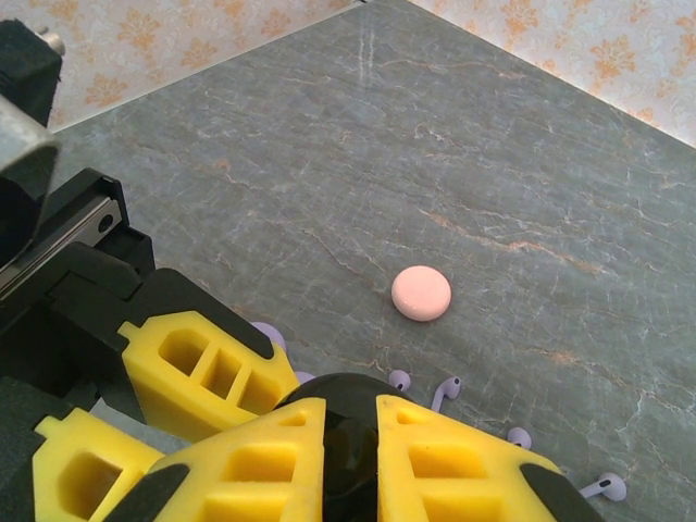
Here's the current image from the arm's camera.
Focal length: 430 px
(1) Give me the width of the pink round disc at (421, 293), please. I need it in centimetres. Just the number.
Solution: 4.8
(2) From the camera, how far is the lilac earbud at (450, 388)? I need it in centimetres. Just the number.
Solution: 31.4
